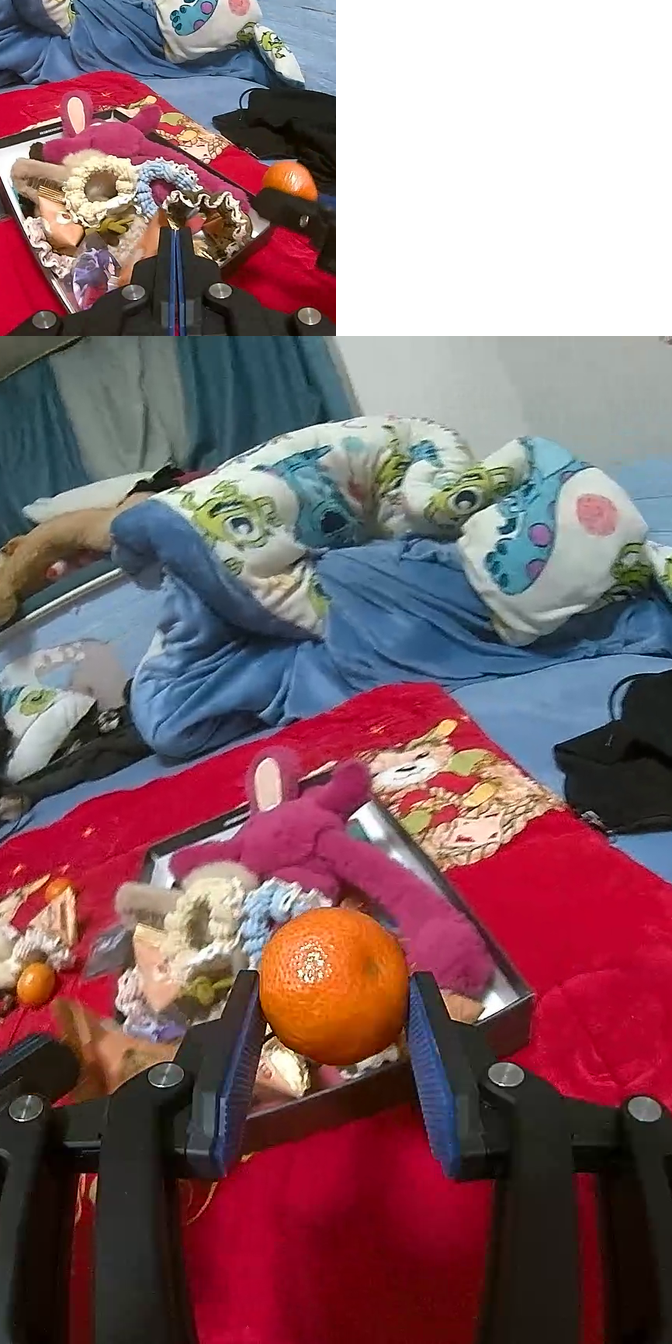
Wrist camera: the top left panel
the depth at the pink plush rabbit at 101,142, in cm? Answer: 30.2 centimetres.
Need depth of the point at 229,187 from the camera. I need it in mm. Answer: 294 millimetres.
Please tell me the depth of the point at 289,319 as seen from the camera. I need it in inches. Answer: 2.6 inches.
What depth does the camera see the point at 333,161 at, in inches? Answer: 15.4 inches.
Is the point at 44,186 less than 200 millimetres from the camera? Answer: No.
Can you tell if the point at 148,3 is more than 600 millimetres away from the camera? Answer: Yes.
